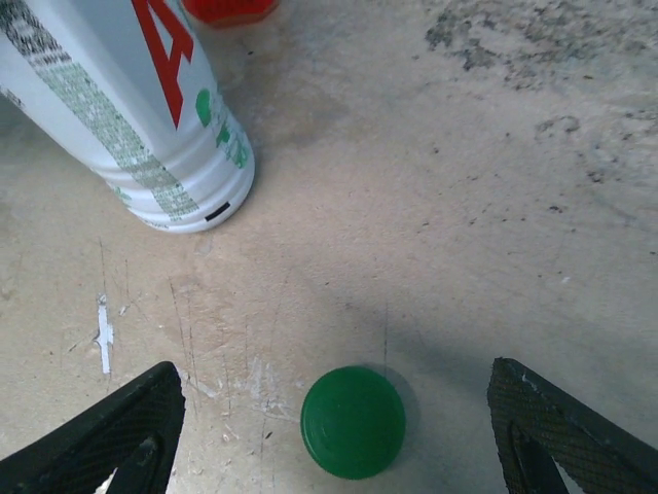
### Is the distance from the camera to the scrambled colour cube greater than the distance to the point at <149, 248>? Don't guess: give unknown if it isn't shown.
unknown

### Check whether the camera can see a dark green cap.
yes

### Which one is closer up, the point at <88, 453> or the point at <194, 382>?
point at <88, 453>

